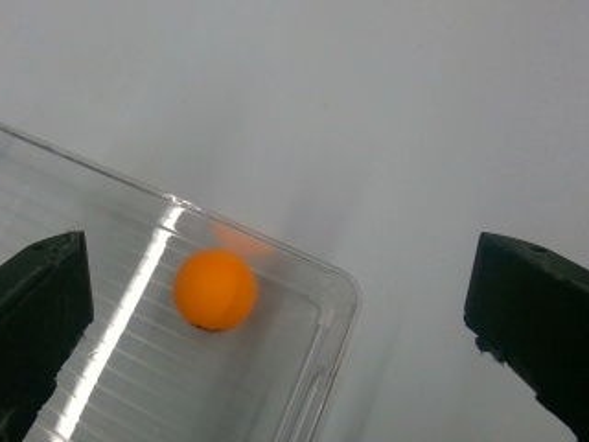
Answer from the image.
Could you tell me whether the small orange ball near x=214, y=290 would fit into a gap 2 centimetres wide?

No.

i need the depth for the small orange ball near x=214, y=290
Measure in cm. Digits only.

18.3

